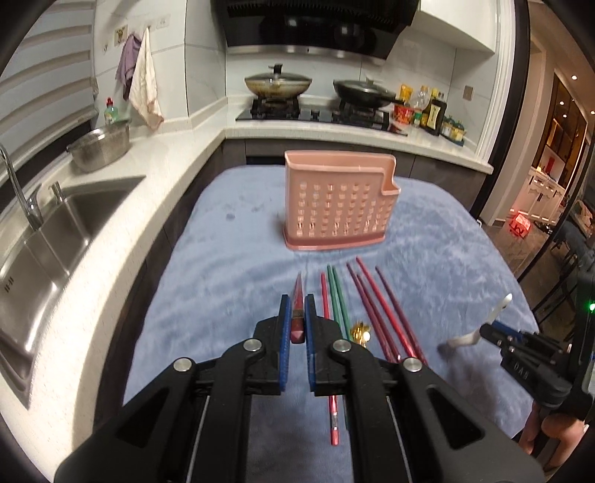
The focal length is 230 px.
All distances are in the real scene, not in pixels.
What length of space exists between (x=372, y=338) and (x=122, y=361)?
1.195 feet

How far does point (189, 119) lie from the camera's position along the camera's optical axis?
0.714 meters

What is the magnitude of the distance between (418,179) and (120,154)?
1.229 meters

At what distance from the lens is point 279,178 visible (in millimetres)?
572

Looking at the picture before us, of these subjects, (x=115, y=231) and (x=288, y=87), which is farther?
(x=288, y=87)

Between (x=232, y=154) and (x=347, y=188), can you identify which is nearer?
(x=347, y=188)

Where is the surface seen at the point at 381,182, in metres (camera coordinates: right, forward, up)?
(0.127, 0.320, 0.089)

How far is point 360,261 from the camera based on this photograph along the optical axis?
36.8cm

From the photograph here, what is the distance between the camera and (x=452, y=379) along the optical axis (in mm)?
212

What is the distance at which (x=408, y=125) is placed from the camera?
3.663 ft

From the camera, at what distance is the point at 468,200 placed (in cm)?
101.1

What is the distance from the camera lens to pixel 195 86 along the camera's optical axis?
0.703m

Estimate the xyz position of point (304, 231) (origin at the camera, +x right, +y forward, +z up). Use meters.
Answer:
(0.012, 0.363, 0.015)

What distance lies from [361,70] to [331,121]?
0.593 meters

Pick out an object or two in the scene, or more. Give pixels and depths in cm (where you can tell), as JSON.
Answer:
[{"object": "pink perforated holder", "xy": [336, 207], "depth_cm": 33.6}, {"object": "steel sink", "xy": [45, 238]}, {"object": "dark red chopstick", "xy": [298, 310]}]

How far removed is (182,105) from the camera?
0.674 m

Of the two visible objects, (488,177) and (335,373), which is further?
(488,177)

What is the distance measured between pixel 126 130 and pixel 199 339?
0.749 metres
